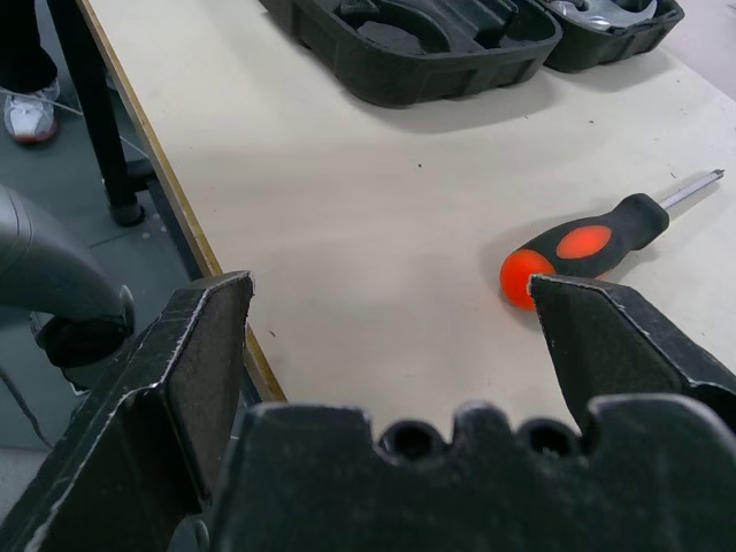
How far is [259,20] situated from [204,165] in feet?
0.349

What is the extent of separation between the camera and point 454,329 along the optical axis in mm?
146

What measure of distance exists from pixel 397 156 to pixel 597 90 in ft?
0.495

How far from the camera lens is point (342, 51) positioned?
197 millimetres

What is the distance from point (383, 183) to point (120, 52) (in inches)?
5.06

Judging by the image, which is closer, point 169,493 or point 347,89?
point 169,493

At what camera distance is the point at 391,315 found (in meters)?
0.144

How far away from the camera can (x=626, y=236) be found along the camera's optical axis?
172 millimetres

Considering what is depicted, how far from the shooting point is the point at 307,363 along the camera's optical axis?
12.7 centimetres

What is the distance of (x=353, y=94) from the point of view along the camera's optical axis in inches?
8.24

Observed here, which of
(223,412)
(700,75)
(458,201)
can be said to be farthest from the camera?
(700,75)

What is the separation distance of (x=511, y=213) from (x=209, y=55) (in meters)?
0.152

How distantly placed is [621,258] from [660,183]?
0.074 metres

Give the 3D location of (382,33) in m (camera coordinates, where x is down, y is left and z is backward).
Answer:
(-0.112, -0.009, -0.212)

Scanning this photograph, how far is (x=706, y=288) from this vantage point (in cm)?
17.6

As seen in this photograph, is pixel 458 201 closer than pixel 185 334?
No

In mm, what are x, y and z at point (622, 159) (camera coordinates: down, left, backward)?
(-56, -128, -221)

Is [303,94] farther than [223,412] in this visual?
Yes

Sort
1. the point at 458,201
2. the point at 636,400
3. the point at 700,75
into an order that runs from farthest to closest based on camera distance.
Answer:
the point at 700,75
the point at 458,201
the point at 636,400

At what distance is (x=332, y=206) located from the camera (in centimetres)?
16.8

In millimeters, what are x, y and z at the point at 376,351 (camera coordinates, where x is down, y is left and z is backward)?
(23, -4, -134)

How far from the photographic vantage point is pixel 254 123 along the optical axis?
18.7 centimetres
